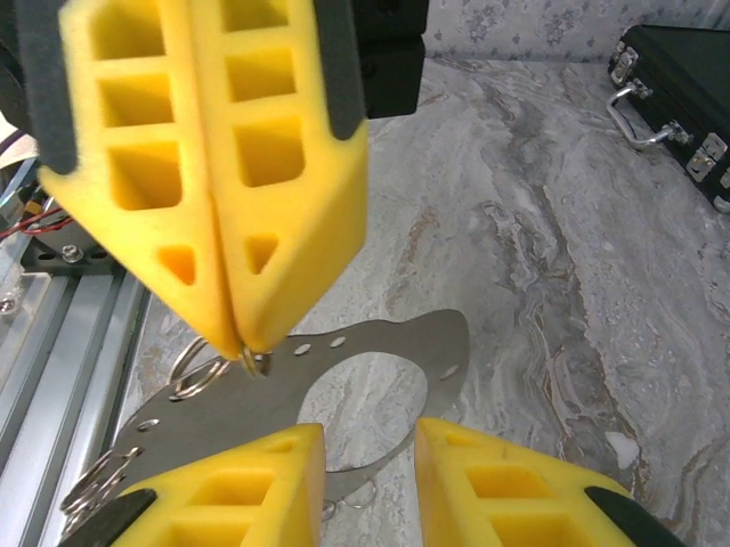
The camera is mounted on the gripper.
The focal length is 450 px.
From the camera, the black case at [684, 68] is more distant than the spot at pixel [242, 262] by 15.9 inches.
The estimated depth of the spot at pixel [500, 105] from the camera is 20.7 inches.
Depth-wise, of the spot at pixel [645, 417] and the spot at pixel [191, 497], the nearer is the spot at pixel [191, 497].
